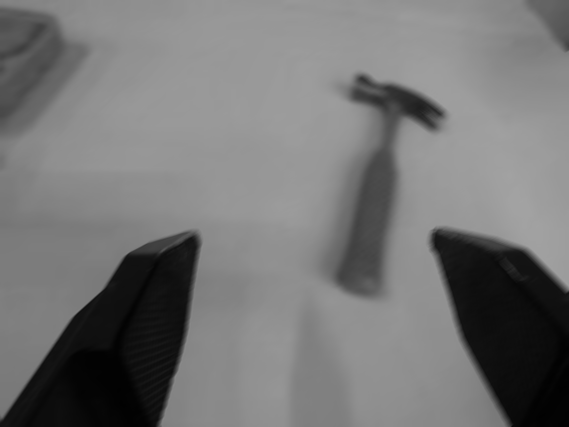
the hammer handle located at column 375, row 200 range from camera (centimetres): 19.4
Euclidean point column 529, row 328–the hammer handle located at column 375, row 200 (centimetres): 13.5
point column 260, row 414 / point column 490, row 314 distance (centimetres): 9.8
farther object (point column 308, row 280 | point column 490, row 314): point column 308, row 280
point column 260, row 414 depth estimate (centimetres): 13.4
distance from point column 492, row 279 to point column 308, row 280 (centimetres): 10.7
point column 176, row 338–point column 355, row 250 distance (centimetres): 11.2
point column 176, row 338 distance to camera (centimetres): 8.0
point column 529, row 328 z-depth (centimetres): 6.2
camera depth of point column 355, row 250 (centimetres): 17.5
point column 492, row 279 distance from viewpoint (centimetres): 7.3
